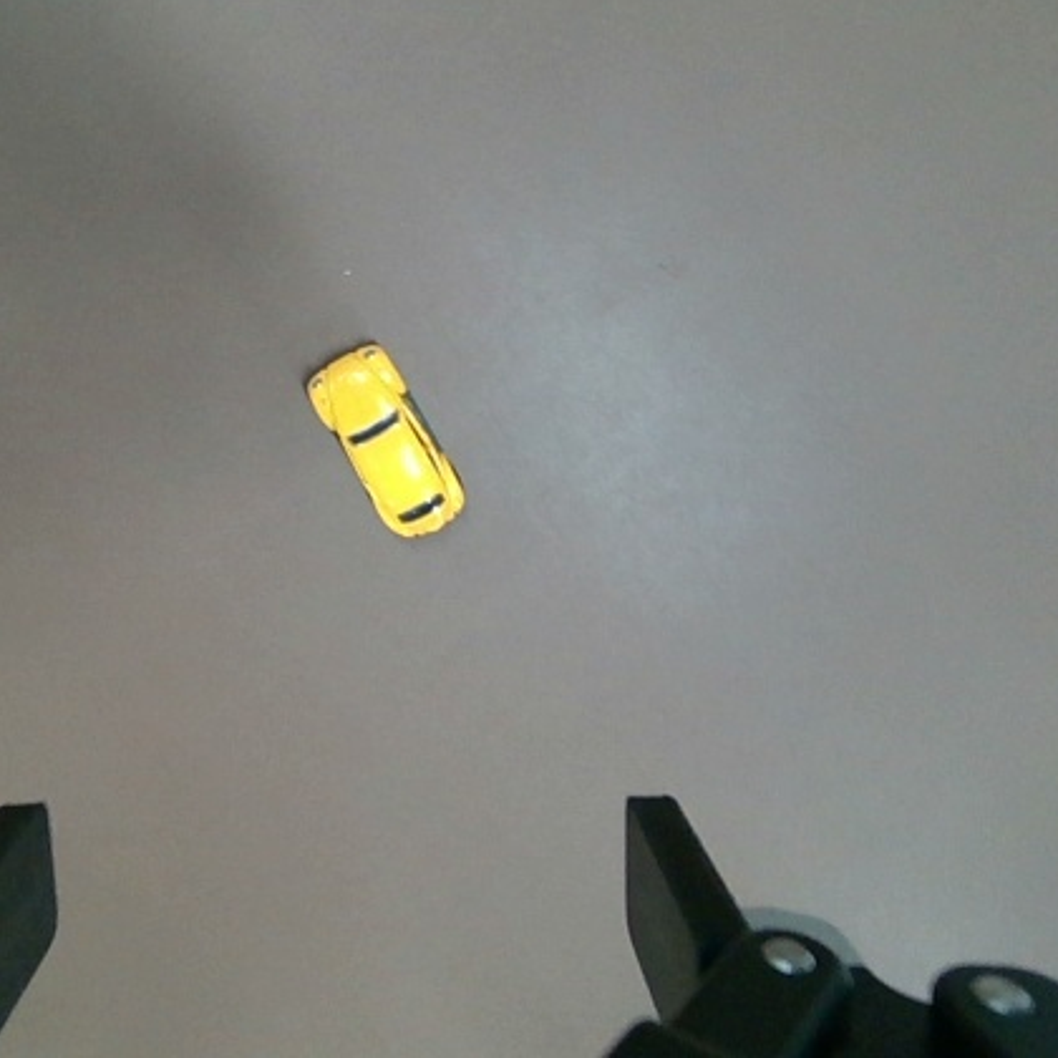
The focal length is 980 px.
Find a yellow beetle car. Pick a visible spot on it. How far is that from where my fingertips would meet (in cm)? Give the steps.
Where the fingertips would meet: at (342, 812), depth ≈ 16.4 cm
Yellow beetle car: at (358, 391), depth ≈ 48.7 cm
Ahead = object depth - fingertip depth = 48.7 - 16.4 = 32.3 cm
Right of the fingertips ≈ -1.3 cm
Down from the fingertips ≈ -9.2 cm
Total distance = √(ahead² + right² + down²) = √(32.3² + (-1.3)² + (-9.2)²) = 33.6 cm
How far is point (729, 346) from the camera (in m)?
0.514
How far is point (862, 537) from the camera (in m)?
0.538
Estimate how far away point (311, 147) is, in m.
0.488
